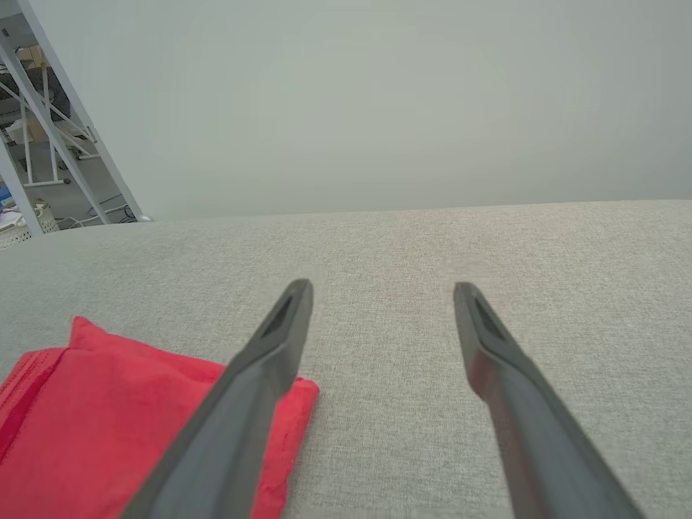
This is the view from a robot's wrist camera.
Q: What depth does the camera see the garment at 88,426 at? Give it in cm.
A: 21.5
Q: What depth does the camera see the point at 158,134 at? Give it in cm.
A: 72.0
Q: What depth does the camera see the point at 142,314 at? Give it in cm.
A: 33.7
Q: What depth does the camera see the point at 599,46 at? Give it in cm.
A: 45.6
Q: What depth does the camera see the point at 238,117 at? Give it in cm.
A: 65.5
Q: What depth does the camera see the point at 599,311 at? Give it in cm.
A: 24.9
